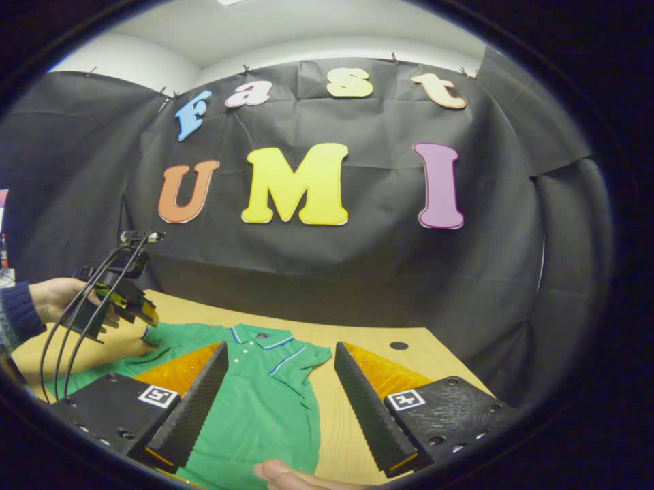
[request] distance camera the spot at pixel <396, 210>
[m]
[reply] 0.606 metres.
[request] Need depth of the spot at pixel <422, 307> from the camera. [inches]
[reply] 23.7 inches.
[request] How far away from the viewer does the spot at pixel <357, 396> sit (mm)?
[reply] 88 millimetres.
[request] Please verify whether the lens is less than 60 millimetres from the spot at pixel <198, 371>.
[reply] No.
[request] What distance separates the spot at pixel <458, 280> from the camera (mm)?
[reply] 573 millimetres.
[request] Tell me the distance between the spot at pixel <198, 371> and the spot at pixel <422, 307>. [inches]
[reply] 25.6 inches.
